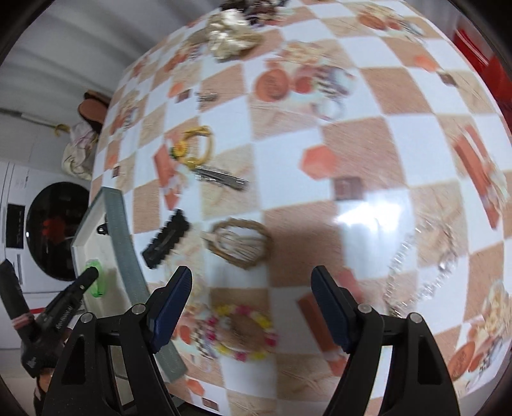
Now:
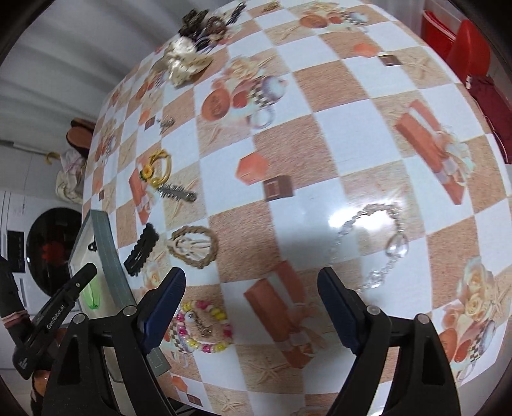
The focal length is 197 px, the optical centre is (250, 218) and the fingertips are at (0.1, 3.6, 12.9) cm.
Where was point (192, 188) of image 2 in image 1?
[241, 175]
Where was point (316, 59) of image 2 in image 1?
[381, 61]
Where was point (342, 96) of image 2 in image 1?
[409, 104]
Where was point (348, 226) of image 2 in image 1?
[411, 238]
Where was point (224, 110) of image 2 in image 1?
[283, 93]
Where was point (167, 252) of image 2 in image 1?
[202, 246]
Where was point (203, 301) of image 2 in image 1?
[245, 306]
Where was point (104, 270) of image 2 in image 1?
[115, 256]
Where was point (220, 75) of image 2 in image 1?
[274, 55]
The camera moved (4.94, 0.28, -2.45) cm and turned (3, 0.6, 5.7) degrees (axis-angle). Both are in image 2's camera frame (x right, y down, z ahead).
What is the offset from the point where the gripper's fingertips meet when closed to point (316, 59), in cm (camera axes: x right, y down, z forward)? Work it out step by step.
Same point in image 1: (381, 61)
Lens distortion: too large to triangulate
Depth by eye ≈ 16.0 cm
Right of the camera ≈ 7.5 cm
Down from the camera ≈ -18.1 cm
From the fingertips = (right, down, depth) - fingertips = (7.5, -18.1, 16.0) - (0.1, 3.6, 12.9) = (7.4, -21.7, 3.1) cm
Would closing now pinch that exact spot? no
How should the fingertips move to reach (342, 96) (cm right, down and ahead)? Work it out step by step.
Same point in image 1: (409, 104)
Lens distortion: too large to triangulate
Depth by eye ≈ 14.8 cm
Right of the camera ≈ 8.8 cm
Down from the camera ≈ -11.8 cm
From the fingertips = (right, down, depth) - fingertips = (8.8, -11.8, 14.8) - (0.1, 3.6, 12.9) = (8.7, -15.4, 1.9) cm
Would closing now pinch that exact spot? no
